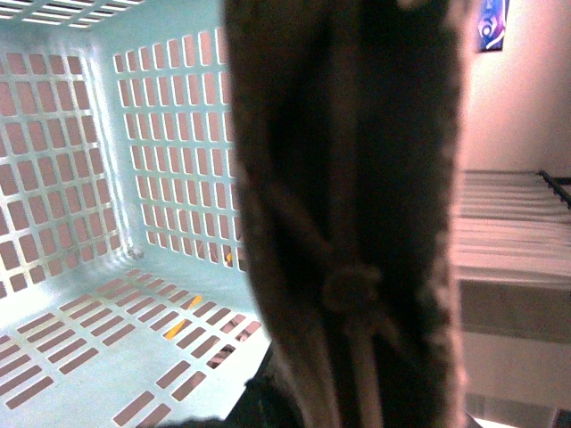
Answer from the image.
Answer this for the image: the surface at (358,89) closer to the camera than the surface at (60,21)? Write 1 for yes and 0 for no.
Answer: 1
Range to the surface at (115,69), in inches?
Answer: 10.8 in
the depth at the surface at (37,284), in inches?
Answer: 10.8 in
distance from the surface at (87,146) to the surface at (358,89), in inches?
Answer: 11.5 in
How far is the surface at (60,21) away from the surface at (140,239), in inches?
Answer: 7.0 in
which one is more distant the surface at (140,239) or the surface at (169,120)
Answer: the surface at (140,239)
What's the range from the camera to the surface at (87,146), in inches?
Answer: 11.4 in
